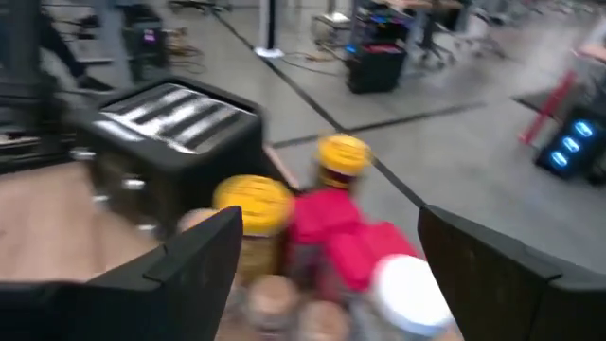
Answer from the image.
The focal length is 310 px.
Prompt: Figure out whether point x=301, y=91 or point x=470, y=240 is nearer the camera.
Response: point x=470, y=240

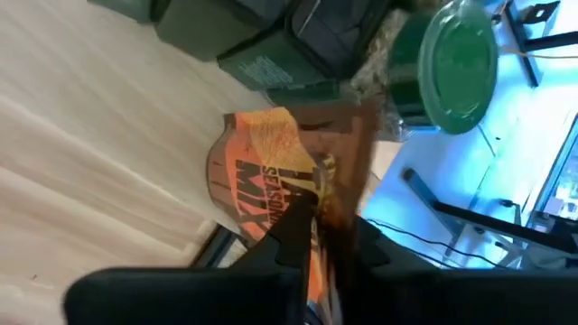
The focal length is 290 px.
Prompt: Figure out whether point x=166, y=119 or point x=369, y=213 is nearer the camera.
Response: point x=166, y=119

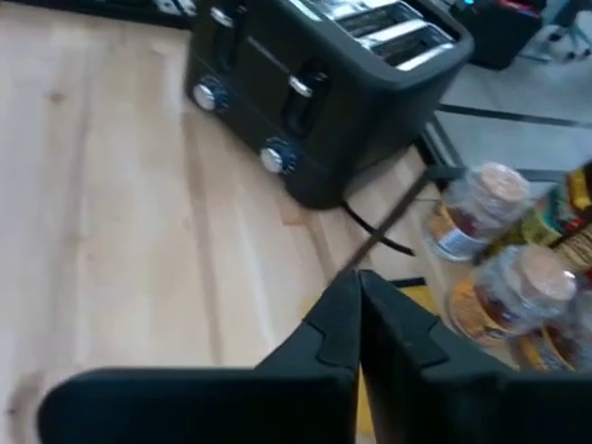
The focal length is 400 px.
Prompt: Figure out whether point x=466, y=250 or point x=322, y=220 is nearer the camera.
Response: point x=466, y=250

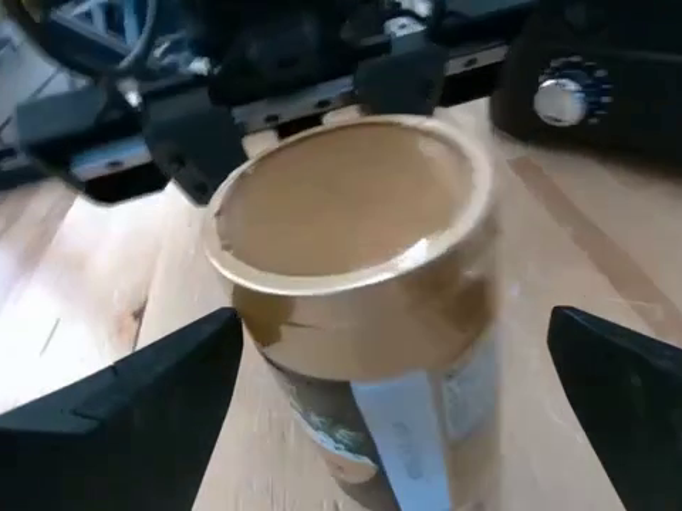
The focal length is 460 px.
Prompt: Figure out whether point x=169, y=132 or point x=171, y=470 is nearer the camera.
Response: point x=171, y=470

